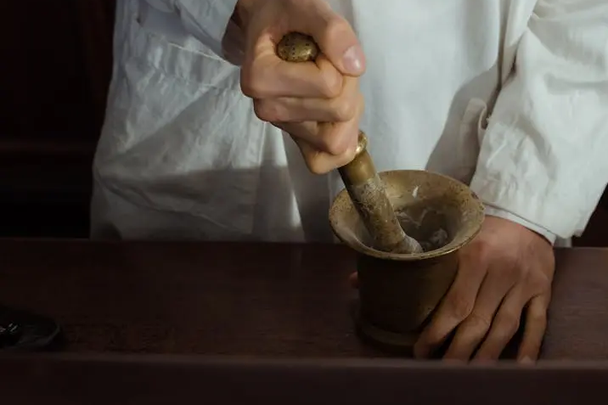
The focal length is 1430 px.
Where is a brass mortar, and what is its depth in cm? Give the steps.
Pixel: (408, 273)
Endpoints: (375, 343), (435, 173)
Apparent span = √((435 - 375)² + (343 - 173)²) = 180 px
Physical span ≈ 11.5 cm
Distance from the camera = focal length · physical span / apparent span = 1430 · 11.5 / 180 = 91.4 cm
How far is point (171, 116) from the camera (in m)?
1.045
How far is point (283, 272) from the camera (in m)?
0.998
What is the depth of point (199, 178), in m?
1.059
